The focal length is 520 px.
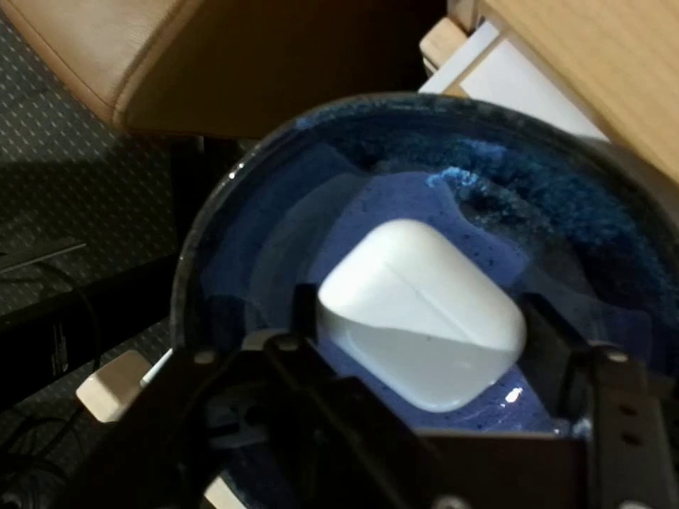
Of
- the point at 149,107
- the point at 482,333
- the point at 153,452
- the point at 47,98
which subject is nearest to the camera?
the point at 153,452

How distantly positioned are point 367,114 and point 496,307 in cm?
8.1

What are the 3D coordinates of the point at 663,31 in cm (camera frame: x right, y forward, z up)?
(10.7, 17.5, 7.4)

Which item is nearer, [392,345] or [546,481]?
[546,481]

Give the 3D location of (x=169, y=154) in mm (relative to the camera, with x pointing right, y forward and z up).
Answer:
(-338, 1028, 199)

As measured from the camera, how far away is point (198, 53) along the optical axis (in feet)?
0.87

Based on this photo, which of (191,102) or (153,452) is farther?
(191,102)

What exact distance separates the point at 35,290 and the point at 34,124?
1.158 feet

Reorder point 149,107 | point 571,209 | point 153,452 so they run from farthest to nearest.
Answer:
point 149,107 → point 571,209 → point 153,452

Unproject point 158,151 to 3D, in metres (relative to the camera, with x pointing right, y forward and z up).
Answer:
(-0.363, 1.035, 0.206)

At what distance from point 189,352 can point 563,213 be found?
0.14m

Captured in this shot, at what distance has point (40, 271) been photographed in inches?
43.54

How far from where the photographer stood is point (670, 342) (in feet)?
0.58

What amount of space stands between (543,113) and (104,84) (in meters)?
0.21

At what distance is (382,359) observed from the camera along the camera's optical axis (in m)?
0.15

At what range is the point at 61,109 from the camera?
1.06 meters

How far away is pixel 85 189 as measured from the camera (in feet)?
3.54

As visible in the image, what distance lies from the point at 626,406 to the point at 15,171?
1.28 meters

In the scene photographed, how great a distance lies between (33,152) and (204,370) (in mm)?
1187

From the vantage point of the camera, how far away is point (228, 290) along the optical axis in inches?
8.54

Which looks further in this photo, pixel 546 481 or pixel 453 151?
pixel 453 151

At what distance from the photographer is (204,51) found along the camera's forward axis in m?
0.27

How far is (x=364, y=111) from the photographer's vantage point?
0.18 meters
